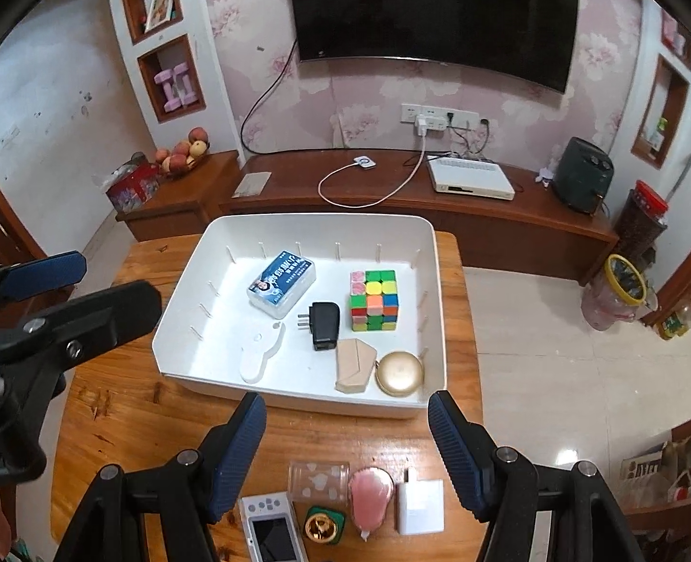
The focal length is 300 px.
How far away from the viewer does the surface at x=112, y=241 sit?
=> I'd estimate 1650mm.
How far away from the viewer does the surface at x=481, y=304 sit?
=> 1119mm, roughly.
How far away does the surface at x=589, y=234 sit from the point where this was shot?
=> Depth: 907mm.
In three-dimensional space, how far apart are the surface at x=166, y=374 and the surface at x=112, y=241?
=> Just about 2100mm.
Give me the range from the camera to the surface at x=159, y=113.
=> Maybe 984mm.
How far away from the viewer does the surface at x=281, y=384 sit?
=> Looks like 319mm.
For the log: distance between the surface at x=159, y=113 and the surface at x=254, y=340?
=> 1296mm or so.
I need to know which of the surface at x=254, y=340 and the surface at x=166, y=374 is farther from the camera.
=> The surface at x=254, y=340, it's more distant.
